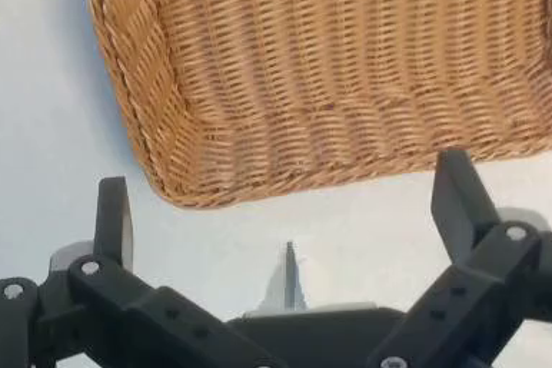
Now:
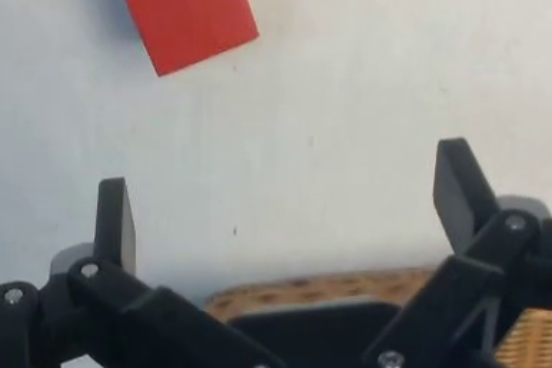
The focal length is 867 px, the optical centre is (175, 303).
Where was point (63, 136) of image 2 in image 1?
out of view
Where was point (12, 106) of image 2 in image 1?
out of view
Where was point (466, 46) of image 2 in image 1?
out of view
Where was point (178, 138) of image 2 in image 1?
out of view
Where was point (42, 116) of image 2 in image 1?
out of view
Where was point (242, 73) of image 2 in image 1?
out of view
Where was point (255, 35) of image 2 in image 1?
out of view
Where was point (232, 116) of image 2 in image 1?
out of view
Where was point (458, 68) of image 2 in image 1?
out of view
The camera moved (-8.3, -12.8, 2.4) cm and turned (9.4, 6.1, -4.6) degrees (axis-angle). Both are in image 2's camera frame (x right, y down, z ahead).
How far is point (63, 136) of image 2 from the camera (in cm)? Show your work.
In image 1: out of view, so can't triangulate
Depth ≈ 46.1 cm
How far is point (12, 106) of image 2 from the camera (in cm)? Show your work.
In image 1: out of view, so can't triangulate
Depth ≈ 45.1 cm
